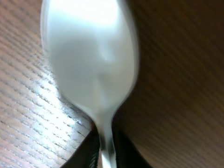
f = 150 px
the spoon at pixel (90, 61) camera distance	0.074 m.
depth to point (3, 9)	0.064 m.
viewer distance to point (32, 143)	0.095 m.
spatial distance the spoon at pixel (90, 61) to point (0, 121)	0.068 m.
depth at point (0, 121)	0.088 m.
